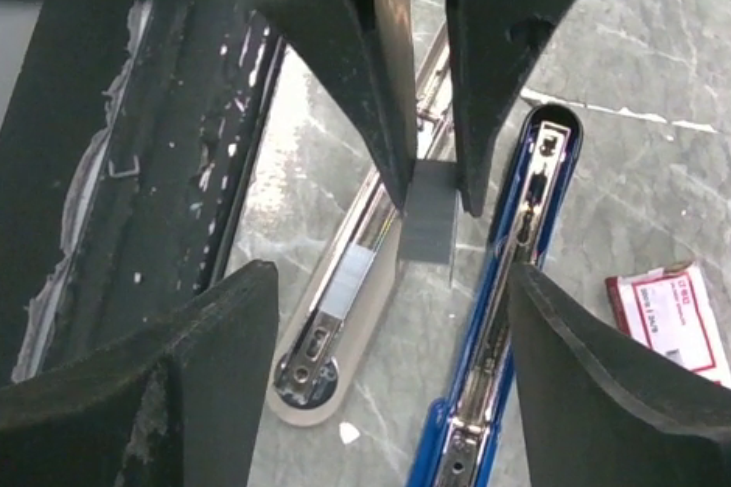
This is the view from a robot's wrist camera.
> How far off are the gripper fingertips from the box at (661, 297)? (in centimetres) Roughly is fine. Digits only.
19
